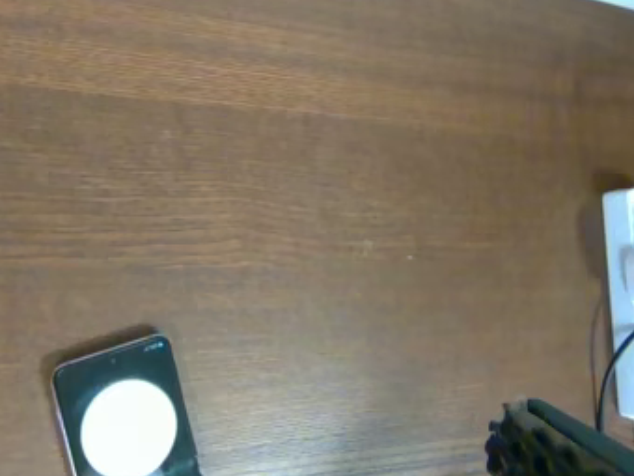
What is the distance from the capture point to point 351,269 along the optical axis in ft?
1.450

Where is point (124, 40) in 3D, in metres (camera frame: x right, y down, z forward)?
(-0.120, -0.123, 0.360)

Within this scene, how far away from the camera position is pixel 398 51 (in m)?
0.482

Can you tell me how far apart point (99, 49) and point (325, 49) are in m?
0.168

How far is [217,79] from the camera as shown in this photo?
39.4 cm

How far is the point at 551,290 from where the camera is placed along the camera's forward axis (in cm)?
55.6

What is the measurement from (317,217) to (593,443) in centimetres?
34.9

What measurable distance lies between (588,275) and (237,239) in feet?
1.154

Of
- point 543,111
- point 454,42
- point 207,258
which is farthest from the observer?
point 543,111

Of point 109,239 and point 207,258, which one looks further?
point 207,258

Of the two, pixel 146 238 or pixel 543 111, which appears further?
pixel 543 111

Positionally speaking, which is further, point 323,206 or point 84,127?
point 323,206

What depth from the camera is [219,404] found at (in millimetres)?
378

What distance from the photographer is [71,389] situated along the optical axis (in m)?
0.325

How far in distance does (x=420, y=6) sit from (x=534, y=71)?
0.136 metres

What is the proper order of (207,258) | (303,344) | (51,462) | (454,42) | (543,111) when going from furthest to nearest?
(543,111) → (454,42) → (303,344) → (207,258) → (51,462)

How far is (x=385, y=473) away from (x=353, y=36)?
0.318 metres

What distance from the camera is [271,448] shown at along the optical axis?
0.396m

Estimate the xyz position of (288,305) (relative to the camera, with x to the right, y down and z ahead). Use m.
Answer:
(-0.021, 0.045, 0.411)

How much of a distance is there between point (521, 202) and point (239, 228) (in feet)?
0.882

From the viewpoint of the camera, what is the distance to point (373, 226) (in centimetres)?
45.7

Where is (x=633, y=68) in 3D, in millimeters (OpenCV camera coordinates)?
(315, -172, 652)

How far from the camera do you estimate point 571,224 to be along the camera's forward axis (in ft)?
1.900
